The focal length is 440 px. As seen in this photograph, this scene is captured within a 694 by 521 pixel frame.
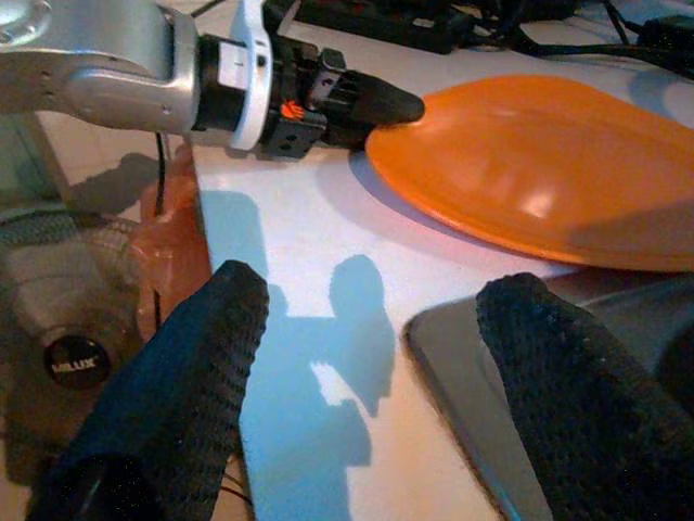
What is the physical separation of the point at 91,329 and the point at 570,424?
0.770 m

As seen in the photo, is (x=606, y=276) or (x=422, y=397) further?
(x=606, y=276)

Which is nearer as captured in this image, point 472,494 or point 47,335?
point 472,494

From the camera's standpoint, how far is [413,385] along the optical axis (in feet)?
0.509

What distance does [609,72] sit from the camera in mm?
398

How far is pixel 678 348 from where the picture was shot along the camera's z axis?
167 millimetres

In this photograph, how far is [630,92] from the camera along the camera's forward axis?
0.362m

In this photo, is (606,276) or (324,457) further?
(606,276)

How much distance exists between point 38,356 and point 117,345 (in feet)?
0.385

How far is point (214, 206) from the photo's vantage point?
24.1cm

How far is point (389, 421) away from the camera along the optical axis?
0.145m

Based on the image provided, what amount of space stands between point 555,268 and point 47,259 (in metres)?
0.785

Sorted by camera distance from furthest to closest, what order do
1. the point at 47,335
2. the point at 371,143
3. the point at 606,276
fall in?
the point at 47,335, the point at 371,143, the point at 606,276

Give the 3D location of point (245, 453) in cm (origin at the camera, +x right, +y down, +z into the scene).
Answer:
(-3.2, 6.4, 14.1)

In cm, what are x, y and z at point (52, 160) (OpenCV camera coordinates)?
(-48.2, -16.1, 71.8)

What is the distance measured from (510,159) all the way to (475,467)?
0.634 ft

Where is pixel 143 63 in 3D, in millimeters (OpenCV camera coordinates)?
(-88, -86, 192)

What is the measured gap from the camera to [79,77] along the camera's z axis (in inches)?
7.32

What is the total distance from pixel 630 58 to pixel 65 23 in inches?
19.14

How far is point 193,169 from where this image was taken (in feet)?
0.901

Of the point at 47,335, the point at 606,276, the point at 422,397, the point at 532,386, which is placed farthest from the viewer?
the point at 47,335

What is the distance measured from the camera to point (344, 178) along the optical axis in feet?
0.848

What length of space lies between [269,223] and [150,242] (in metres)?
0.231
